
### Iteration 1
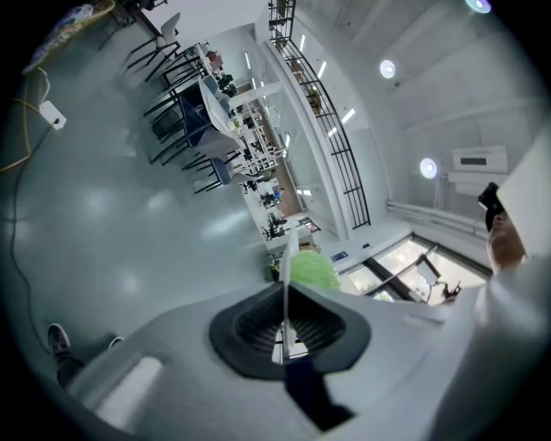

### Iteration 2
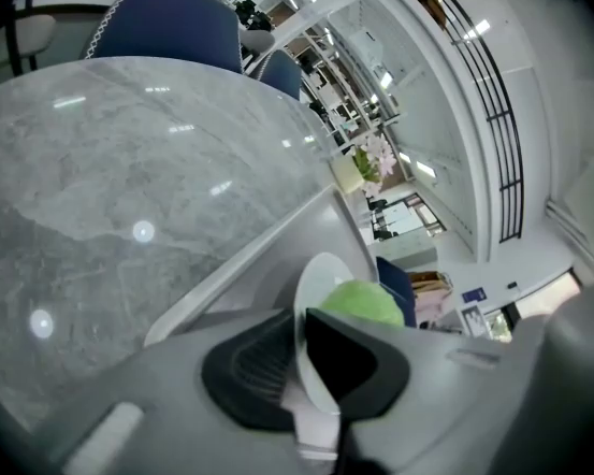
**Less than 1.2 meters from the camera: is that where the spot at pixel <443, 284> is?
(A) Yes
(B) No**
(B) No

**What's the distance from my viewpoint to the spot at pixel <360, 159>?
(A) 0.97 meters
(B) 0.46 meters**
(B) 0.46 meters

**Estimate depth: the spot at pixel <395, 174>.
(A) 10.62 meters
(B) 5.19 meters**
(B) 5.19 meters

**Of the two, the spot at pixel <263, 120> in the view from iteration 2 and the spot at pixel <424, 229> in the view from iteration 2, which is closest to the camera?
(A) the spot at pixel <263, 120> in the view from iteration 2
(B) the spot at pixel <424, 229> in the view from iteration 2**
(A) the spot at pixel <263, 120> in the view from iteration 2

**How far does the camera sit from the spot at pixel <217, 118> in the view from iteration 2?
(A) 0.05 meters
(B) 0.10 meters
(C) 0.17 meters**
(C) 0.17 meters

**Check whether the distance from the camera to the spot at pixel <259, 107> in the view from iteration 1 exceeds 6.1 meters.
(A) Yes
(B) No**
(B) No

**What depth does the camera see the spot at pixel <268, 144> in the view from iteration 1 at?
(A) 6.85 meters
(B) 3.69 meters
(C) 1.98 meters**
(B) 3.69 meters

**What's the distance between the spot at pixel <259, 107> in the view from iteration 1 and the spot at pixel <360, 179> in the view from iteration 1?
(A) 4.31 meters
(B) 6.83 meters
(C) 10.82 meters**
(A) 4.31 meters

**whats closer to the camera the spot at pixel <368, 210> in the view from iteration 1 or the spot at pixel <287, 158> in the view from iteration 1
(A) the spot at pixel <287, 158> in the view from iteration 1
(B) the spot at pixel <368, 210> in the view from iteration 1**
(B) the spot at pixel <368, 210> in the view from iteration 1

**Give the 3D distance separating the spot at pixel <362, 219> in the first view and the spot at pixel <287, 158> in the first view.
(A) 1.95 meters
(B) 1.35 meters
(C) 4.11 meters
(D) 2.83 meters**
(C) 4.11 meters

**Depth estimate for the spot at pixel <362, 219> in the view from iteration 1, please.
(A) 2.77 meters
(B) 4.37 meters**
(B) 4.37 meters

